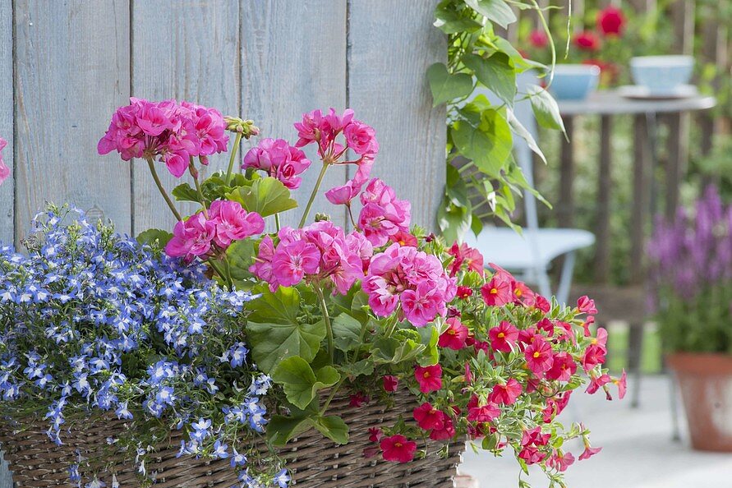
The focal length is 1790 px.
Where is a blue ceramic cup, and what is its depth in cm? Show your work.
Pixel: (661, 71)
Opposite edges: (632, 74), (693, 70)
Span in the image = sqrt((693 - 632)^2 + (74 - 70)^2) = 61 px
Actual span: about 12.5 cm
Depth = focal length * actual span / span in the image = 1790 * 12.5 / 61 = 366.8 cm
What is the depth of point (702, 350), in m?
3.23
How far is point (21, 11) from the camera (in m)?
1.88
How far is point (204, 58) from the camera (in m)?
1.95
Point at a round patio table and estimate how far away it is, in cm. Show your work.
Pixel: (639, 187)
Opposite edges: (628, 98), (633, 404)
Span in the image = sqrt((633 - 628)^2 + (404 - 98)^2) = 306 px
Actual span: about 65.1 cm
Depth = focal length * actual span / span in the image = 1790 * 65.1 / 306 = 380.8 cm
